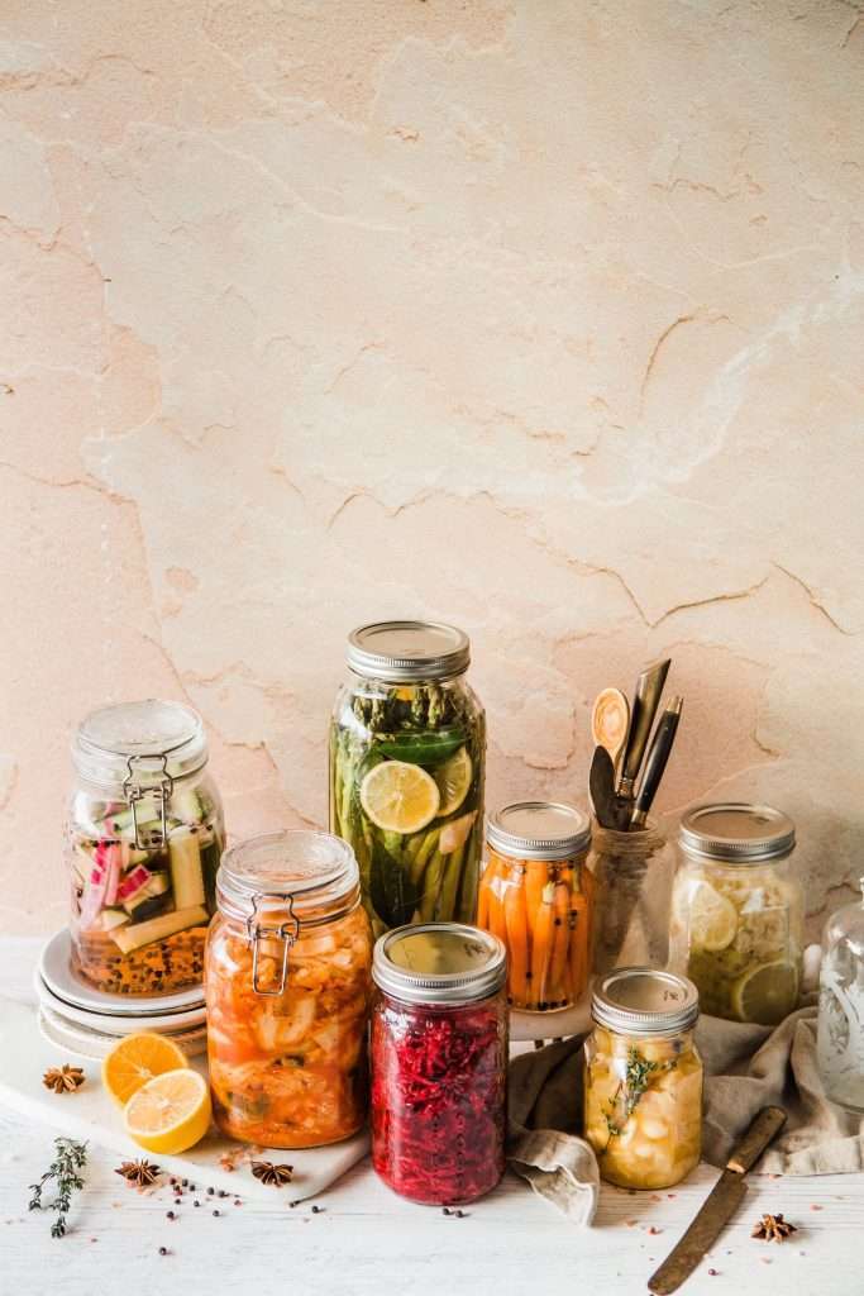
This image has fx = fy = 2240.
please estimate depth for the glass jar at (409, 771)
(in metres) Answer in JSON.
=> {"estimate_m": 1.54}
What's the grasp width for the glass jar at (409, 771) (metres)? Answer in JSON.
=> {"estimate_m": 0.10}
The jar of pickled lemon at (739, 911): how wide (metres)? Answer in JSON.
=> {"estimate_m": 0.09}
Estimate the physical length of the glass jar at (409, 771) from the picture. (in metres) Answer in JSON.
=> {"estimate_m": 0.21}
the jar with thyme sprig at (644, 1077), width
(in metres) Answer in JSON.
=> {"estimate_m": 0.07}
